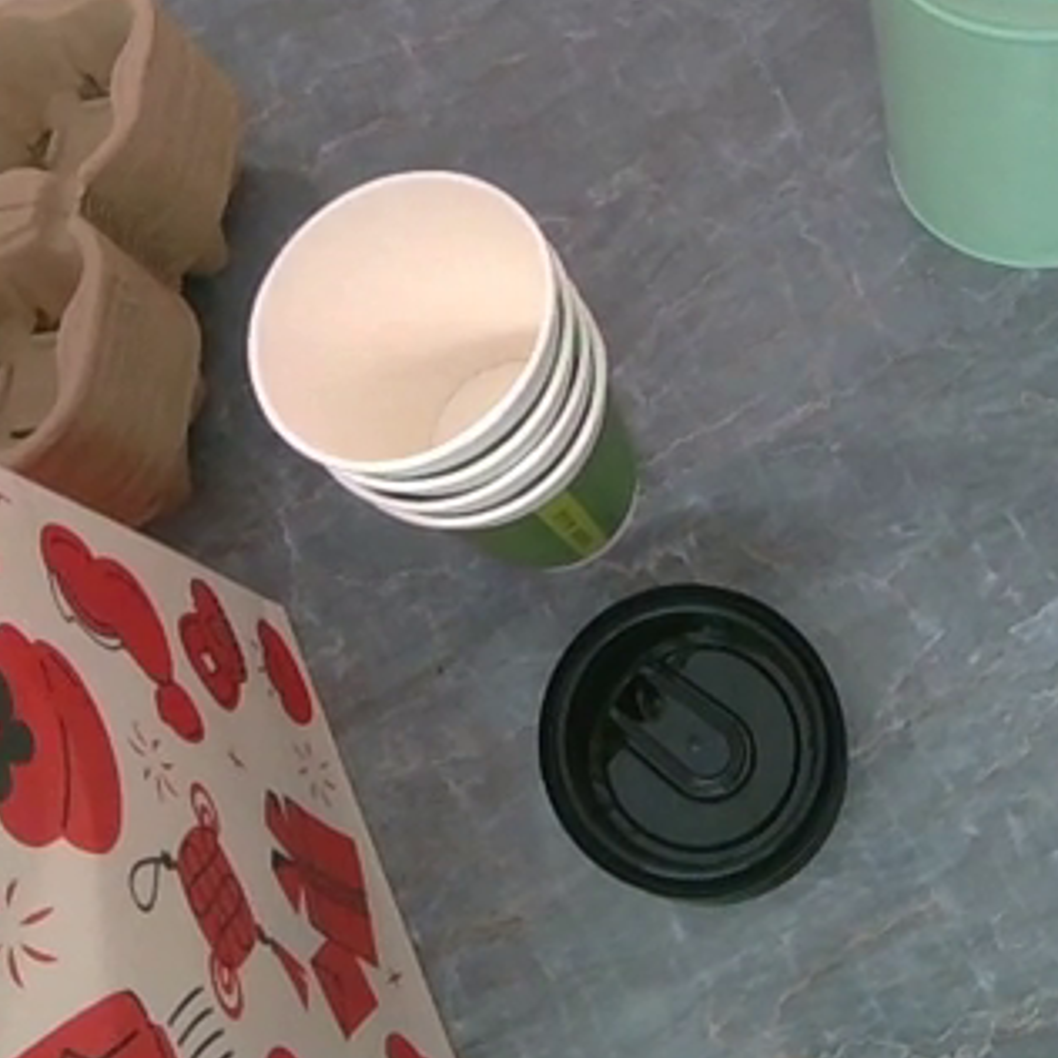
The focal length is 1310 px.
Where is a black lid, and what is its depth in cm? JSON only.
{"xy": [691, 734], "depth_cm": 39.8}
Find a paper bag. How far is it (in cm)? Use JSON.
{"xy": [138, 952], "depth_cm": 28.9}
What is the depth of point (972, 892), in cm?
39.4
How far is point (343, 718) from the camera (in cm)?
47.9
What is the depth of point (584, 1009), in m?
0.41
